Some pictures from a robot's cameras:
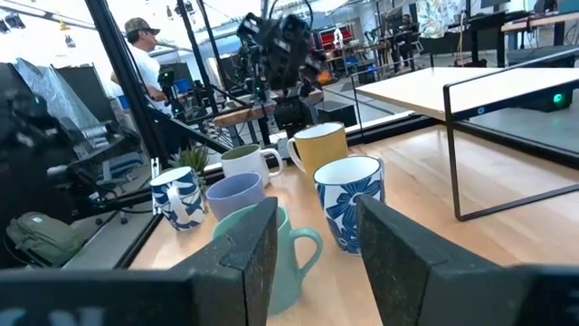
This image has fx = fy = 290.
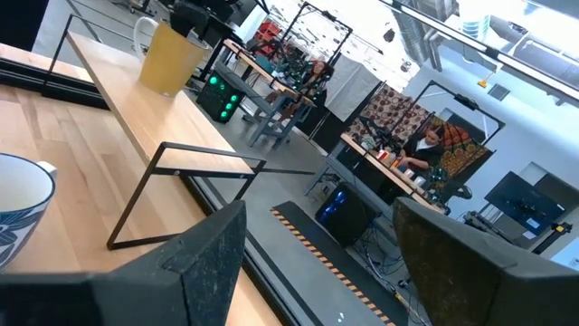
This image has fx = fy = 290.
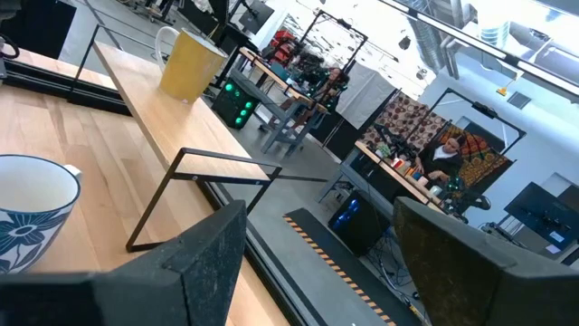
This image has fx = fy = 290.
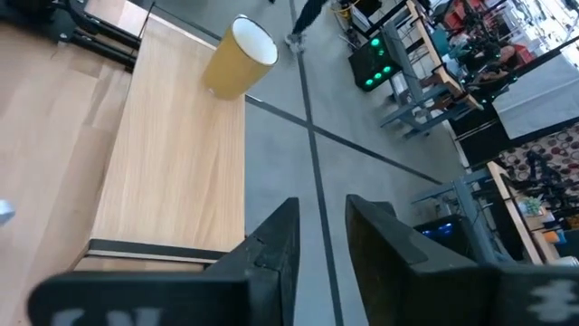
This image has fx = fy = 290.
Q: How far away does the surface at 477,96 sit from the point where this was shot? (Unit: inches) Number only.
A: 127.2
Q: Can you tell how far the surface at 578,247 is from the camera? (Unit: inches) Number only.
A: 88.8
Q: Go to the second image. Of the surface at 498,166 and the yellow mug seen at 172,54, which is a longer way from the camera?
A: surface at 498,166
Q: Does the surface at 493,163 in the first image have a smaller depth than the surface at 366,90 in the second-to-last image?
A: yes
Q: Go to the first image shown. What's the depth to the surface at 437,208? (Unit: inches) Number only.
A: 16.8
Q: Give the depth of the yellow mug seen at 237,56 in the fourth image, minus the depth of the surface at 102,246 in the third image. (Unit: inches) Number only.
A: 2.4
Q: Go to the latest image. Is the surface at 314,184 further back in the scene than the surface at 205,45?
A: yes
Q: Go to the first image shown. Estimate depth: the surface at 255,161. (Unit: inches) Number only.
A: 25.3
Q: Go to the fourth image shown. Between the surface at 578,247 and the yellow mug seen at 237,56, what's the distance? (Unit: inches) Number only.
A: 120.1
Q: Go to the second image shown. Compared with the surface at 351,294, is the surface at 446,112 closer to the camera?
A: no
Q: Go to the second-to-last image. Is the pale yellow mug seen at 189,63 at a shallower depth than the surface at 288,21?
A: yes
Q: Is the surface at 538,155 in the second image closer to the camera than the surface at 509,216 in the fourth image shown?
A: no
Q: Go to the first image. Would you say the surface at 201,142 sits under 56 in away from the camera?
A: yes
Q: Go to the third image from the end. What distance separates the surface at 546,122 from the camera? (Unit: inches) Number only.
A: 154.1
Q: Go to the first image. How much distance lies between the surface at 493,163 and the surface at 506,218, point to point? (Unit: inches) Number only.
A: 6.9
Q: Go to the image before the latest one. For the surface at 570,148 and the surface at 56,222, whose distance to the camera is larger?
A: surface at 570,148
